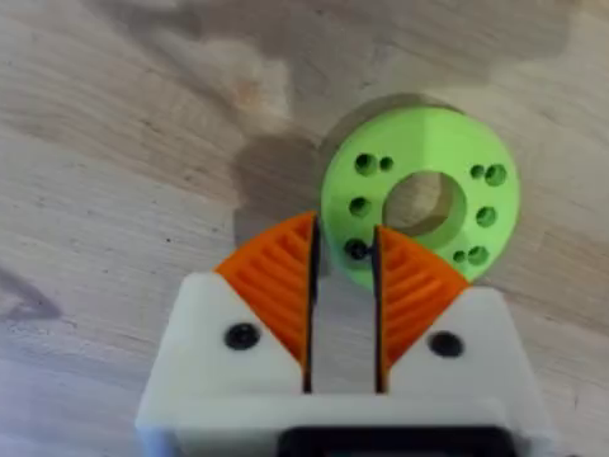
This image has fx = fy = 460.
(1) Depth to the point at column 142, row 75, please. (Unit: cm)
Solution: Approximately 20.3 cm
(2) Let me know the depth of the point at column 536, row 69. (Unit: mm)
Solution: Approximately 208 mm
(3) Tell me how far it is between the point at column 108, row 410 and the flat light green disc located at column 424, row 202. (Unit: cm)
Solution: Approximately 19.4 cm
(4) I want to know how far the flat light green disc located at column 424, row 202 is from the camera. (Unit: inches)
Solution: Approximately 8.6 in
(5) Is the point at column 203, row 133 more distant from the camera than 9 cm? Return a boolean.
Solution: True
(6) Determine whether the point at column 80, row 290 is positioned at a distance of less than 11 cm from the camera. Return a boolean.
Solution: False
